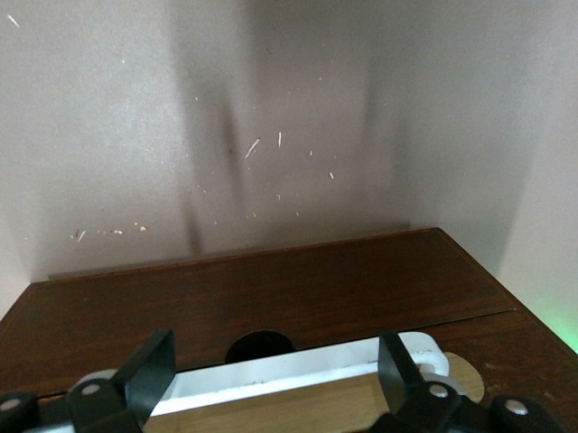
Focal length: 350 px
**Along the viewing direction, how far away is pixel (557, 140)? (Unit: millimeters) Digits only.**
291

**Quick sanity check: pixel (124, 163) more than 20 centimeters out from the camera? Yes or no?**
yes

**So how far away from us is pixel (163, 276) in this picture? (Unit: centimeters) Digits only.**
26.7

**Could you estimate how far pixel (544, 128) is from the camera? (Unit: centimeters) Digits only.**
28.4

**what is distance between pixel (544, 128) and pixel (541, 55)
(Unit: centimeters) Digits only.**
5.9

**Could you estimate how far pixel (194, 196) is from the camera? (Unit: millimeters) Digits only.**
259

